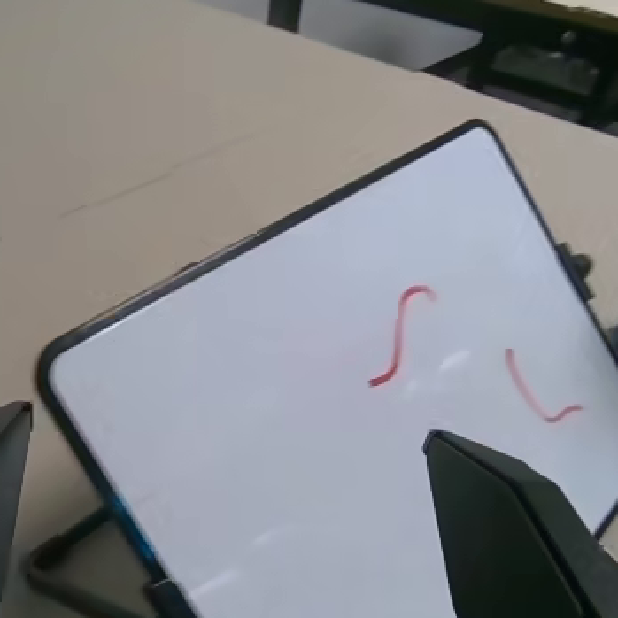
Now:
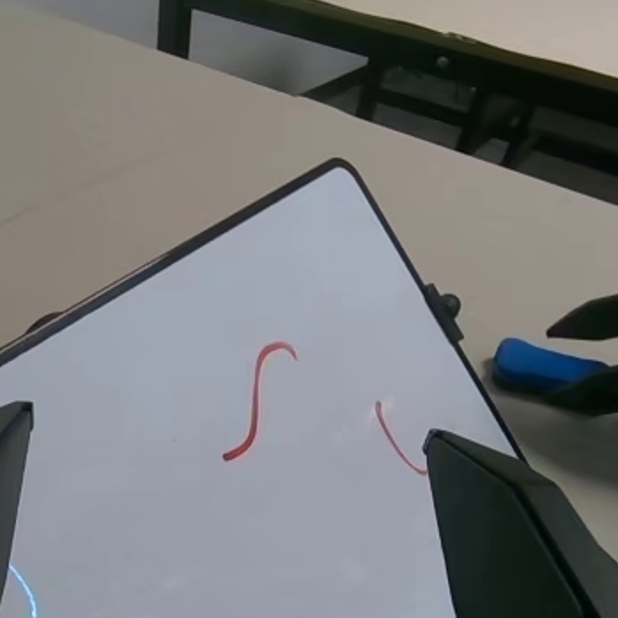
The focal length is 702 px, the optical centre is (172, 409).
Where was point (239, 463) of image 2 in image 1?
[383, 390]
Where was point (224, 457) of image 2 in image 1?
[369, 383]
